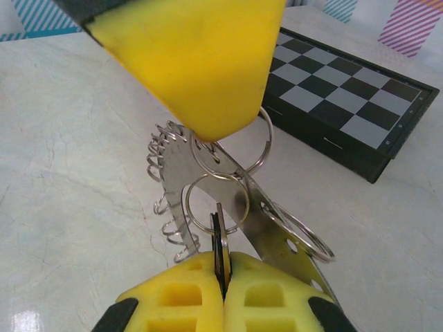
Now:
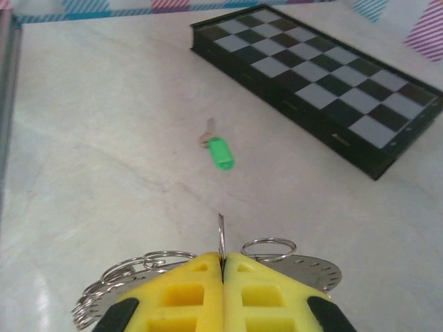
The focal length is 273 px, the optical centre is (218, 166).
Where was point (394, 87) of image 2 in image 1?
[378, 84]
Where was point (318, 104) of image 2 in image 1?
[305, 107]
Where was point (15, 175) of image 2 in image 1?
out of view
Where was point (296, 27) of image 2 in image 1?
hidden
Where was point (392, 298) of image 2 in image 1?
[413, 315]
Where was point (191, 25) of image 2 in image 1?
hidden
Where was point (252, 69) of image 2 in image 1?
hidden
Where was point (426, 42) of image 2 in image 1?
[399, 39]
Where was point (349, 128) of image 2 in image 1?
[341, 129]
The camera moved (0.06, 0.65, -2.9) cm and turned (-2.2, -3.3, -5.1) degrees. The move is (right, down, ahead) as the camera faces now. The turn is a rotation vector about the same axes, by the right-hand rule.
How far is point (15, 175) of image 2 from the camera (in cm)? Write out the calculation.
Same point in image 1: out of view, so can't triangulate
Estimated depth ≈ 28.1 cm
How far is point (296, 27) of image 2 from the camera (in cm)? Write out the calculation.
Same point in image 1: hidden, so can't triangulate
Estimated depth ≈ 46.5 cm
